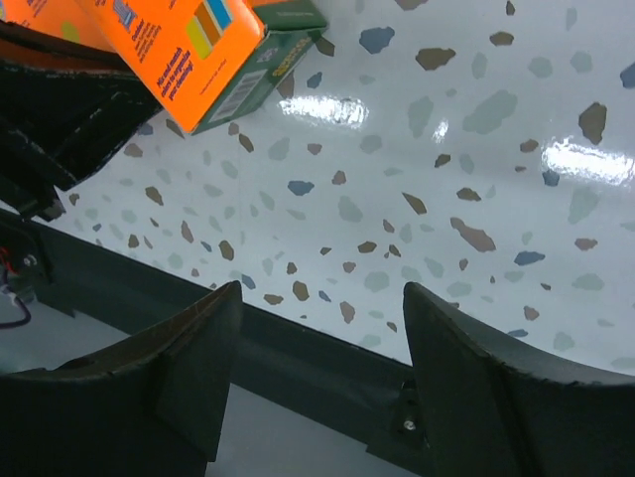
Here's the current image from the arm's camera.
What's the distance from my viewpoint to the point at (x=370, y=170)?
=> 24.0 cm
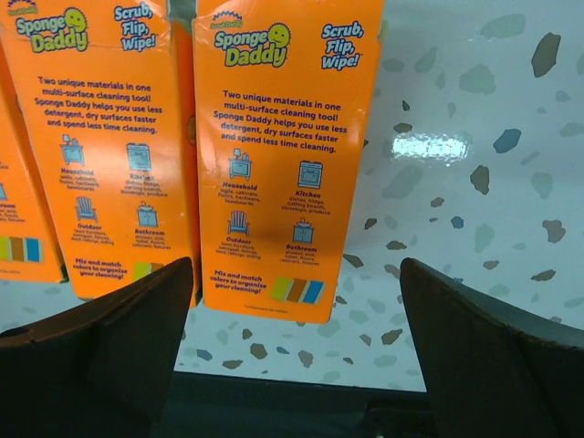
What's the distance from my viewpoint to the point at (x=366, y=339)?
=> 28.9 cm
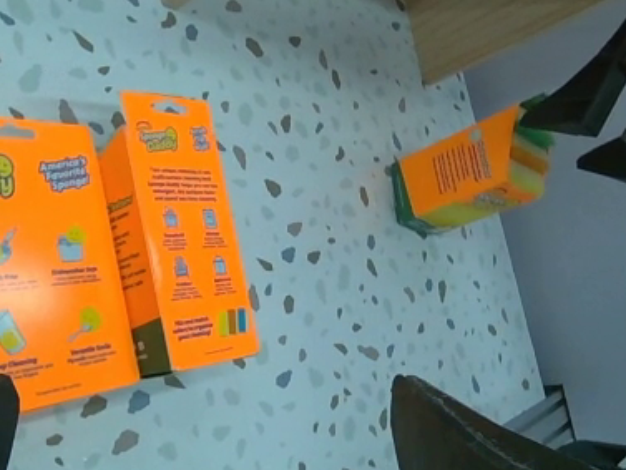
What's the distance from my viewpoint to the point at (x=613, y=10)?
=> 81.7 cm
